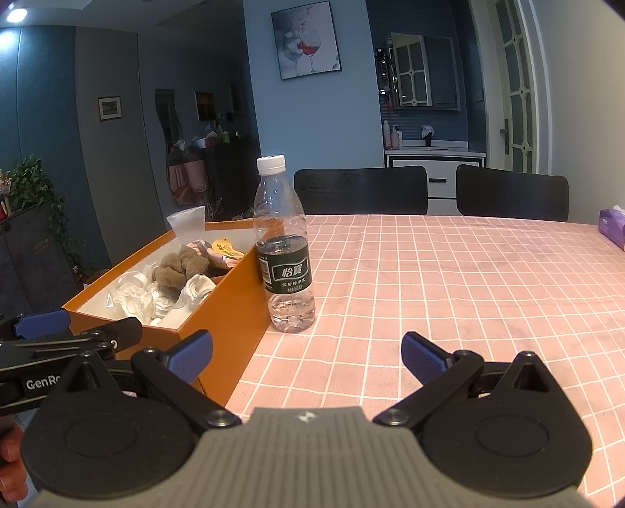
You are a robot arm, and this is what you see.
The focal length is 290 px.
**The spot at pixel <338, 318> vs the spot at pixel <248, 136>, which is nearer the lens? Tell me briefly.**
The spot at pixel <338, 318>, by the look of it.

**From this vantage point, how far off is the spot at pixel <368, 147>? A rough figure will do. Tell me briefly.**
Approximately 1.9 metres.

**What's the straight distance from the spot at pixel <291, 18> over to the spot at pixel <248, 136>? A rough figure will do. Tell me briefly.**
2.5 metres

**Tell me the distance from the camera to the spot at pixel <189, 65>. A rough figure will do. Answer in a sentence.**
It's roughly 2.7 metres from the lens.

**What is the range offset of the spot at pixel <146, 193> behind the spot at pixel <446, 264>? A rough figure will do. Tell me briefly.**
Around 1.9 metres deeper.

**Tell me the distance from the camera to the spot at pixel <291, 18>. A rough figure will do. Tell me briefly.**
Maybe 1.6 metres.

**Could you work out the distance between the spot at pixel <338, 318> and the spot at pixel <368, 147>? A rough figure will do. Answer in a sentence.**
I'd say 1.8 metres.

